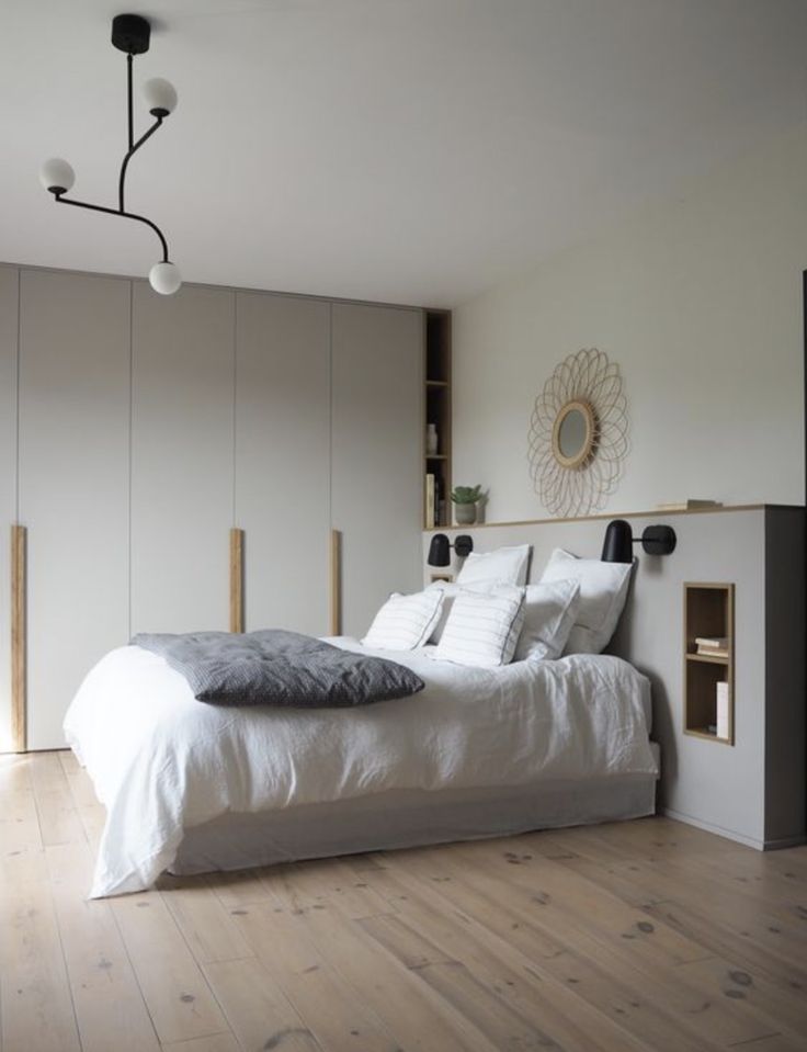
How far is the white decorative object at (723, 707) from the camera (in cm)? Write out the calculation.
Edge pixels: (723, 681), (723, 740)
Real size ≈ 21.1 cm
Size in the image = 740 − 681 = 59 px
Focal length ≈ 1000 px
Depth = focal length × real size / size in the image = 1000 × 21.1 / 59 = 357.6 cm
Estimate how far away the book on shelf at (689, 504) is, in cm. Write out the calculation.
Edge pixels: (656, 506), (722, 504)
Real size ≈ 25.9 cm
Size in the image = √((722 − 656)² + (506 − 504)²) = 66 px
Depth = focal length × real size / size in the image = 1000 × 25.9 / 66 = 392.4 cm
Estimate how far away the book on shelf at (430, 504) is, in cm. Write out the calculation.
Edge pixels: (431, 473), (431, 530)
Real size ≈ 34.5 cm
Size in the image = 530 − 473 = 57 px
Depth = focal length × real size / size in the image = 1000 × 34.5 / 57 = 605.3 cm
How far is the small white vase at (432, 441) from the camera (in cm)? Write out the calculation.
Edge pixels: (432, 423), (432, 456)
Real size ≈ 20.3 cm
Size in the image = 456 − 423 = 33 px
Depth = focal length × real size / size in the image = 1000 × 20.3 / 33 = 615.2 cm
